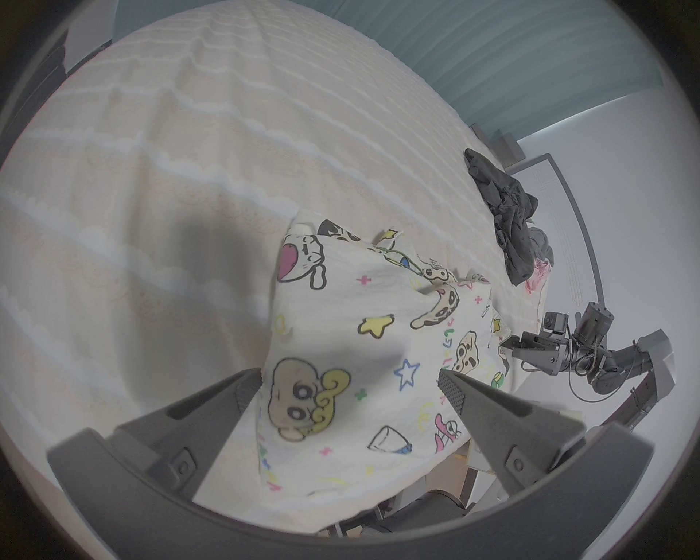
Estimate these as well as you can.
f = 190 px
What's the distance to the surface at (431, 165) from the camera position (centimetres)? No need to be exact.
The surface at (431, 165) sits about 31 centimetres away.

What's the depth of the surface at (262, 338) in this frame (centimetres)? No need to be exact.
Looks like 11 centimetres.

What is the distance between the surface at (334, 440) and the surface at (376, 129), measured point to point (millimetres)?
They're about 356 millimetres apart.

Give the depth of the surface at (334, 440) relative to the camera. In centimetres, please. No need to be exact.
Roughly 8 centimetres from the viewpoint.

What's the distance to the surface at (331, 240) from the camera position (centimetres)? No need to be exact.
It's roughly 12 centimetres from the lens.

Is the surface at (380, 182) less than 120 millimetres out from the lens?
No.

